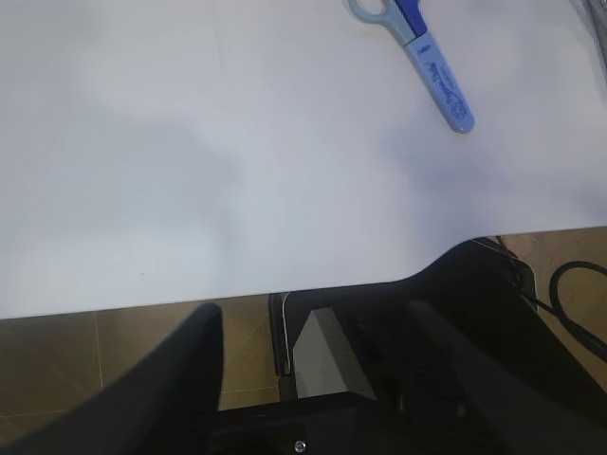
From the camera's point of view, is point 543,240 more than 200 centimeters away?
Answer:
No
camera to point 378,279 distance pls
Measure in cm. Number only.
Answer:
31.0
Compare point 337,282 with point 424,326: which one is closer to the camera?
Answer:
point 424,326
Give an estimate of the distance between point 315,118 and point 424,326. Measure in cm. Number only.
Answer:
21.6
